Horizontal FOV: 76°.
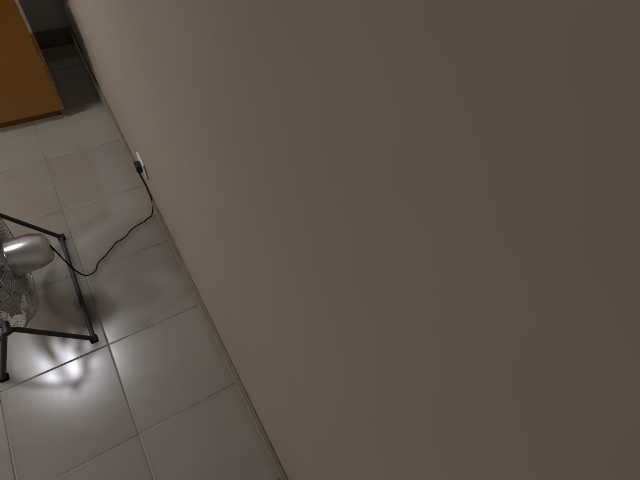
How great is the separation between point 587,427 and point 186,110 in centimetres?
64.3

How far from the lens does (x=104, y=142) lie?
2.17m

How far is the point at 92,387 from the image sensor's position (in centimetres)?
148.3

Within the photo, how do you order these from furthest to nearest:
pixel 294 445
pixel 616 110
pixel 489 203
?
pixel 294 445, pixel 489 203, pixel 616 110

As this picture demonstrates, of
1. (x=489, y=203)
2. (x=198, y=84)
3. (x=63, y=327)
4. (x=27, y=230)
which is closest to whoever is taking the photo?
(x=489, y=203)

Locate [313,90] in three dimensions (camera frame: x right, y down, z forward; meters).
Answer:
(-0.005, -0.105, 0.289)

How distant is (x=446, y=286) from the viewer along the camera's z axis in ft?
0.79

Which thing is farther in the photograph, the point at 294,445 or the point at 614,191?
the point at 294,445

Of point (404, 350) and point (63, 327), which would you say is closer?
point (404, 350)

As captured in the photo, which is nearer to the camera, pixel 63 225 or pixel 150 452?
pixel 150 452

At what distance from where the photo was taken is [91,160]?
2085 millimetres

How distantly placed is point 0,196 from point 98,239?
1.731 ft

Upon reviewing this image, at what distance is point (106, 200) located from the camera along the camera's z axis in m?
1.96

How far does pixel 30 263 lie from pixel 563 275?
1629 mm

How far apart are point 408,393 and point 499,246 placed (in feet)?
0.61

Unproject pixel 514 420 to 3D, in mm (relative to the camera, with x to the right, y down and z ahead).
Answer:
(109, 101, 231)

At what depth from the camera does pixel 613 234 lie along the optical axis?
146 mm

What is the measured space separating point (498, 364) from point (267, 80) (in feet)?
0.91

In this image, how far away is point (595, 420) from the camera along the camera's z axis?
0.18 metres

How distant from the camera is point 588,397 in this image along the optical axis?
181 millimetres

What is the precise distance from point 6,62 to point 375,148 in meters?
2.34

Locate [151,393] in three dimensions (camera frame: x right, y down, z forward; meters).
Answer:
(-0.612, 0.558, 1.496)

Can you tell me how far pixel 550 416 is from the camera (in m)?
0.21
